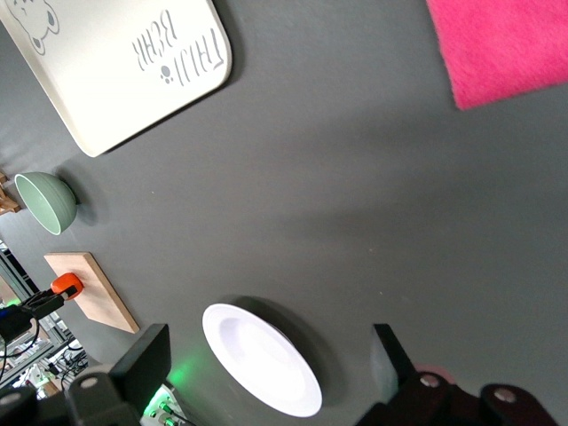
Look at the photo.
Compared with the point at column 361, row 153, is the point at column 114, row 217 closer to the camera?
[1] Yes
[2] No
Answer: [2]
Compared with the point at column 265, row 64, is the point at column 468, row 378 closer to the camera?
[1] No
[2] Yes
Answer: [1]
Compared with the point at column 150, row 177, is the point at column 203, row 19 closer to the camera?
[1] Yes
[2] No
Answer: [1]
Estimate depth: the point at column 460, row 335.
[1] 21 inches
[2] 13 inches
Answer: [2]
